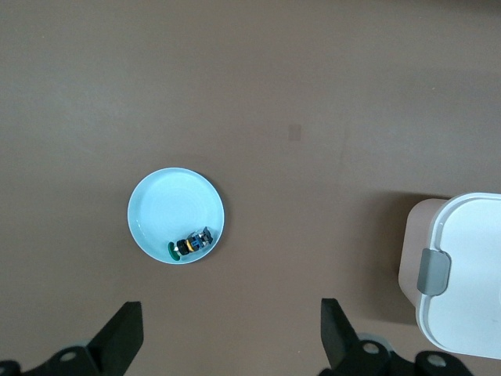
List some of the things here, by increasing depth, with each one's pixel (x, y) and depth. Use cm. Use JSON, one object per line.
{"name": "white plastic container", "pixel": [450, 270], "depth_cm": 42.3}
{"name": "small toy figure", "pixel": [197, 240], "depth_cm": 55.6}
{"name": "light blue plate", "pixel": [168, 204], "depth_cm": 58.5}

